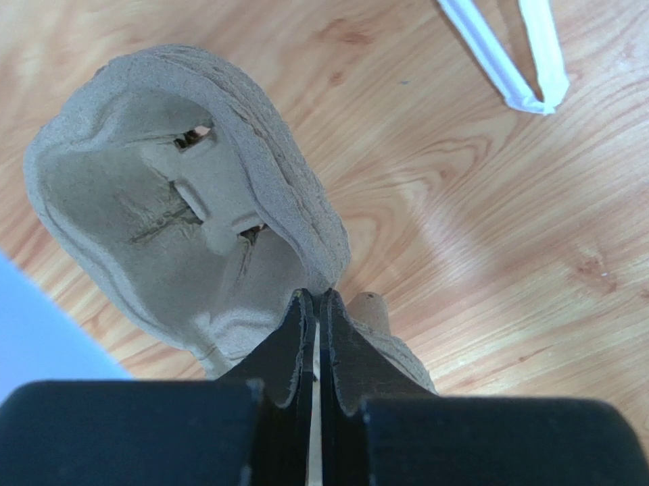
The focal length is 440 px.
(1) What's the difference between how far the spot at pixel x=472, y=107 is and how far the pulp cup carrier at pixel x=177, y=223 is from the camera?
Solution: approx. 3.6 centimeters
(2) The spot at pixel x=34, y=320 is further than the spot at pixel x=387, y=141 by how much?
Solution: approx. 10.8 centimeters
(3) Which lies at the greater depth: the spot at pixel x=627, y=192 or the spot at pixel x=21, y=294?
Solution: the spot at pixel x=21, y=294
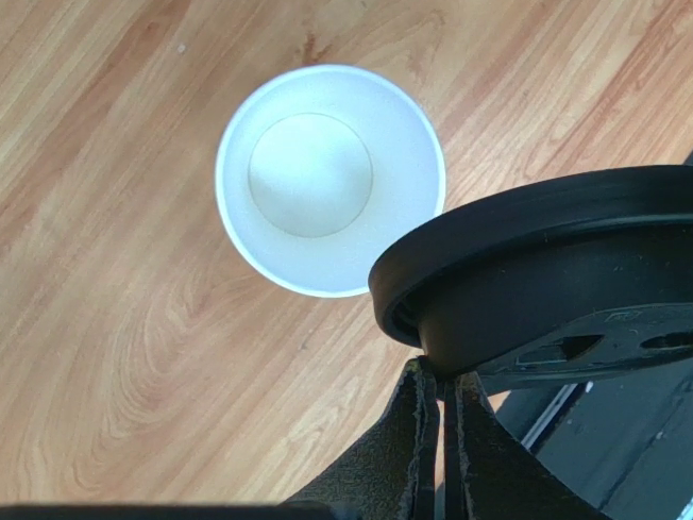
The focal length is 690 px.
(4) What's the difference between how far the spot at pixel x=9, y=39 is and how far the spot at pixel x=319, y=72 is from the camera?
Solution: approx. 6.7 centimeters
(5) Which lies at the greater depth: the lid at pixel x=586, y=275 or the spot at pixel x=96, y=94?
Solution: the spot at pixel x=96, y=94
